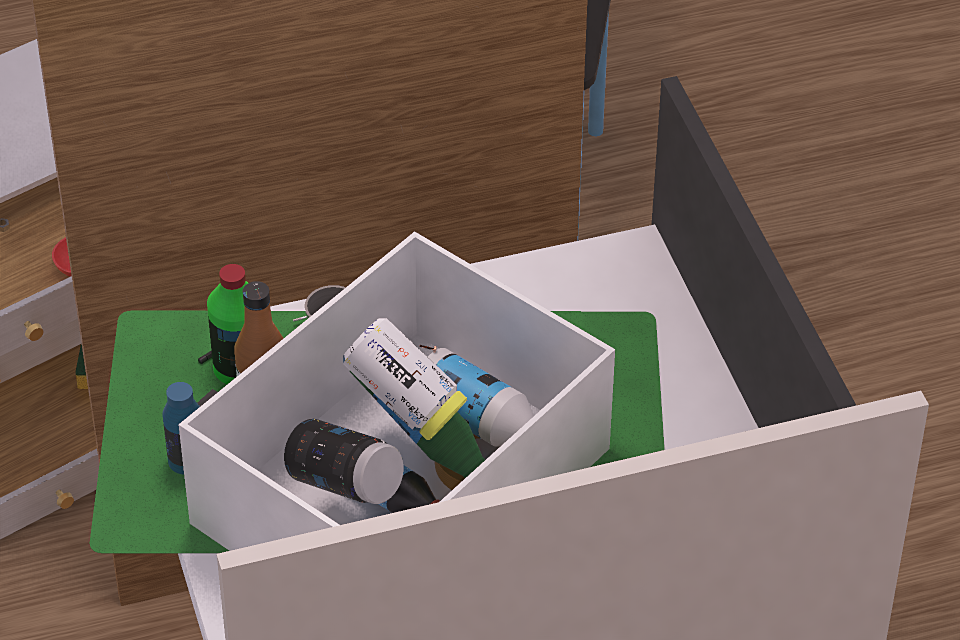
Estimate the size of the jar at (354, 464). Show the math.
Physical size ≈ 13.7 cm
Endpoints: (287, 443), (400, 480)
Apparent size = sqrt((400 - 287)^2 + (480 - 443)^2) = 119 px
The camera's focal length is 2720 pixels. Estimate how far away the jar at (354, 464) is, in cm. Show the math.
Depth = focal length * physical size / apparent size = 2720 * 13.7 / 119 = 313.1 cm
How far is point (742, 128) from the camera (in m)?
4.999
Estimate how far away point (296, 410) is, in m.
3.187
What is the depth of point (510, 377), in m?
3.252
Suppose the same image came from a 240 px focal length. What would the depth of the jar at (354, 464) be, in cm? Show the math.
Depth = focal length * physical size / apparent size = 240 * 13.7 / 119 = 27.6 cm
